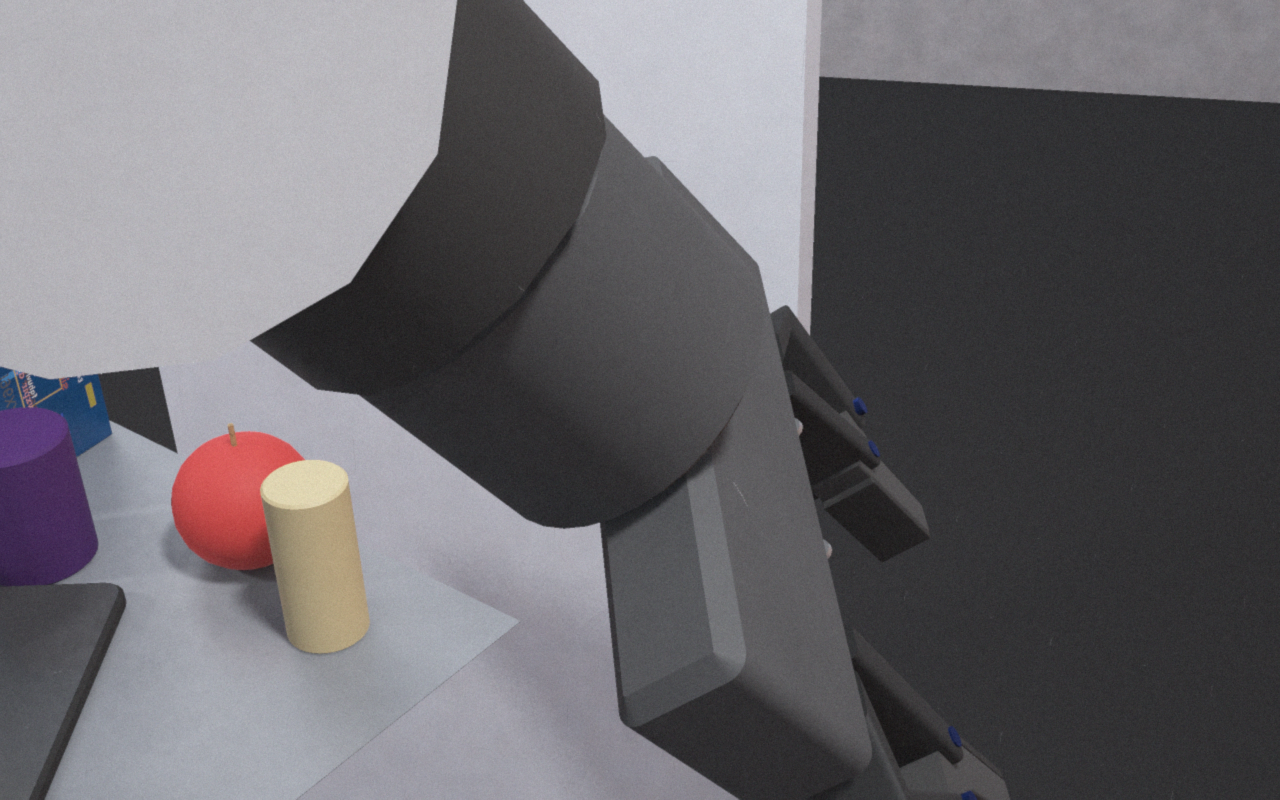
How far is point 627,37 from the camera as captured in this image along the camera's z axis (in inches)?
34.52

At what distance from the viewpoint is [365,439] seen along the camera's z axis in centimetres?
116.9

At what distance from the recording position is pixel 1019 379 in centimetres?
246.5

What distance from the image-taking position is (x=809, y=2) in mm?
811

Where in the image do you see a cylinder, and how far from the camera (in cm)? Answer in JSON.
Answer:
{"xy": [316, 555], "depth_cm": 57.4}

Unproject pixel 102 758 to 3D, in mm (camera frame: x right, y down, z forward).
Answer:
(-199, 133, 552)

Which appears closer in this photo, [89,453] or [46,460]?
[46,460]

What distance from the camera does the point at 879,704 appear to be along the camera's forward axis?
29.6 centimetres

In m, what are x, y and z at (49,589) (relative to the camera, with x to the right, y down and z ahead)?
(-0.248, 0.080, 0.628)

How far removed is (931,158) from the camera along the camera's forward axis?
330.5 cm

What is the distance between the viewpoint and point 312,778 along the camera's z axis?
0.54m

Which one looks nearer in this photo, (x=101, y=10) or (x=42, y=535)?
(x=101, y=10)

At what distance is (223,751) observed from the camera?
0.55 metres

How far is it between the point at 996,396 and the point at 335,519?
1.98 m

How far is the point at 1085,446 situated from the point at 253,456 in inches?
73.36

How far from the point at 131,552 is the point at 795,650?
480 millimetres

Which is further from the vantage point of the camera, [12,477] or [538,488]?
[12,477]

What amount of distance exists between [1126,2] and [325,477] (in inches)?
131.79
